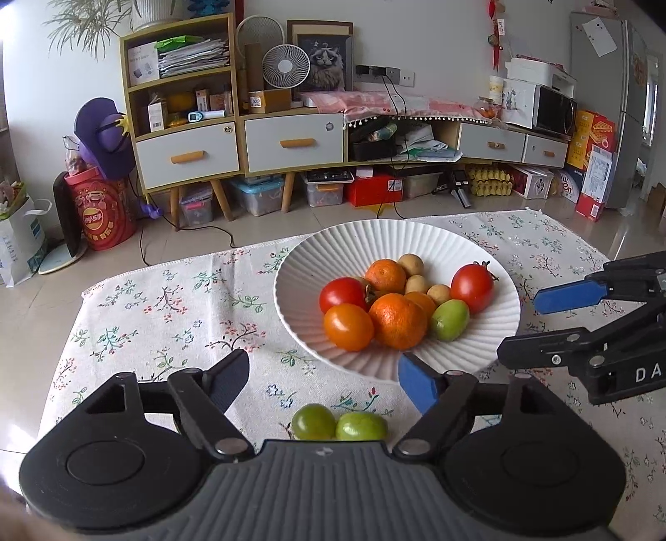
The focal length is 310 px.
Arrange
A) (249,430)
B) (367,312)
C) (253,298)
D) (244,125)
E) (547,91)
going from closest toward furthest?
(249,430) → (367,312) → (253,298) → (244,125) → (547,91)

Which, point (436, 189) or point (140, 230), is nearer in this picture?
point (140, 230)

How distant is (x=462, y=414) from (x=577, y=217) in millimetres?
1979

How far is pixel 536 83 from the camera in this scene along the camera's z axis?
105.3 centimetres

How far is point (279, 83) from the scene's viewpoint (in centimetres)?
98.3

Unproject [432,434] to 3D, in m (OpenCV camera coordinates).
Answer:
(0.025, 0.035, 0.063)

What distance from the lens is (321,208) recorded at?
1.25 metres

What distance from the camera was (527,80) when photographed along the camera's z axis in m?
1.10

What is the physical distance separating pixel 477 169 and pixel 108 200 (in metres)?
1.68

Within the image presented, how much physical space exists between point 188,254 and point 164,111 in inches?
20.76

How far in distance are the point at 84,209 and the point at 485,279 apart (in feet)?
4.30

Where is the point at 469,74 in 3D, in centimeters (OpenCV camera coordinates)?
(77.4, -111.5, 122.6)

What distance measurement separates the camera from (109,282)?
0.33 meters

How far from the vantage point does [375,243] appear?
323 millimetres

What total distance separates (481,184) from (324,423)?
1552 mm

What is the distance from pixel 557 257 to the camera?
0.36m

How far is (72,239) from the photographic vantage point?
92.9 centimetres

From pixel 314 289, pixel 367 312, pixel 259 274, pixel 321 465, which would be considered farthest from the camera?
pixel 259 274

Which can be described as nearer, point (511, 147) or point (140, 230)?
point (140, 230)

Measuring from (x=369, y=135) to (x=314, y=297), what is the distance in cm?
101.2

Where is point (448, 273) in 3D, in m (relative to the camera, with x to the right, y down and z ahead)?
(0.123, -0.012, 0.291)

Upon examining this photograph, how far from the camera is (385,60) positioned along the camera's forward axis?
1139 mm

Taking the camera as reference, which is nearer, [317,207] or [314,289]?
[314,289]
